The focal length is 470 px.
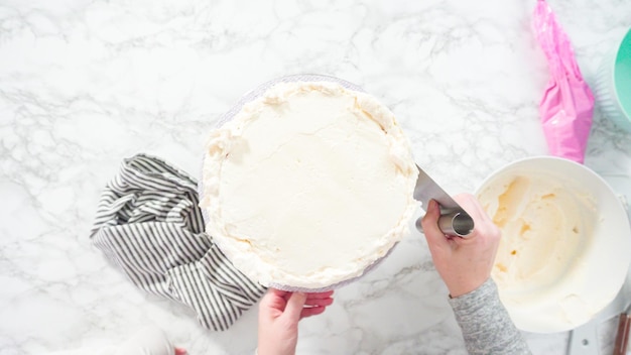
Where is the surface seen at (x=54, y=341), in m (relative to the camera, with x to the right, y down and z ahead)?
(-0.47, 0.30, 0.86)

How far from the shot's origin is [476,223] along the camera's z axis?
0.66 m

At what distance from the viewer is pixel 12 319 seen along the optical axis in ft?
2.81

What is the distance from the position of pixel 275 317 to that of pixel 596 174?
21.9 inches

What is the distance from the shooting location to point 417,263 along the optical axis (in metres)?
0.86

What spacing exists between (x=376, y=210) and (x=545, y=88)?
50 centimetres

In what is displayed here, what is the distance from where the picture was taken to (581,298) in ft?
2.71

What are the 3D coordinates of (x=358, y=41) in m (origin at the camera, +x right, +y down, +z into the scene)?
(0.08, -0.25, 0.86)

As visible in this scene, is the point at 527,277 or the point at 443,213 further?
the point at 527,277

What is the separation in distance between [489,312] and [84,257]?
2.28ft

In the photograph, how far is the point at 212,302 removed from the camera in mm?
814

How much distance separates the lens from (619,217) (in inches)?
31.0

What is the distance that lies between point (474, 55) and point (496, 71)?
0.16 feet

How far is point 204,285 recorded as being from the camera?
2.68ft

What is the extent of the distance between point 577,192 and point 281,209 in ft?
1.79

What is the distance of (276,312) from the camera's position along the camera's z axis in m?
0.67

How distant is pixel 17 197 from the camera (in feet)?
2.83

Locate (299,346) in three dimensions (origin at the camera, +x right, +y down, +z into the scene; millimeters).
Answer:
(-28, 305, 857)

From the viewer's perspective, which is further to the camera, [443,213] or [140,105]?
[140,105]

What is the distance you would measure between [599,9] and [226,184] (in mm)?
775

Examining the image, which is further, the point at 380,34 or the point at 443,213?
the point at 380,34
